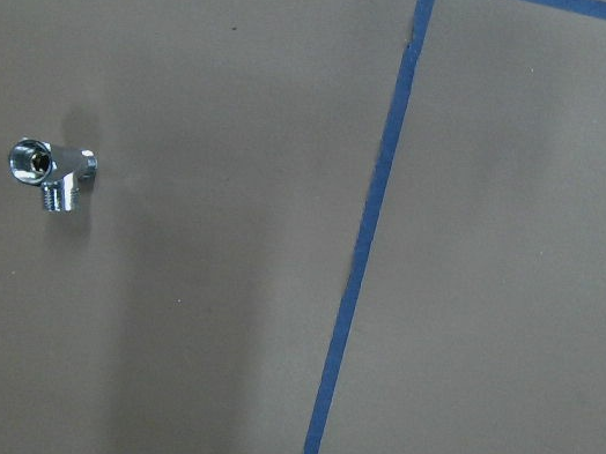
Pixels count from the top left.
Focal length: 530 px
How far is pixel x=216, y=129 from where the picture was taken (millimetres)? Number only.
337

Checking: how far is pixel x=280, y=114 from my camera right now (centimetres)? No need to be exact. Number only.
33

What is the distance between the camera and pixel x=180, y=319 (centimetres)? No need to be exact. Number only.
35

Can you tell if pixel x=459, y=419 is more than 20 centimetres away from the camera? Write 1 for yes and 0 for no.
1

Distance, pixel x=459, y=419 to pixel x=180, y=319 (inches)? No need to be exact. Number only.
8

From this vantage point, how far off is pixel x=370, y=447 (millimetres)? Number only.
347

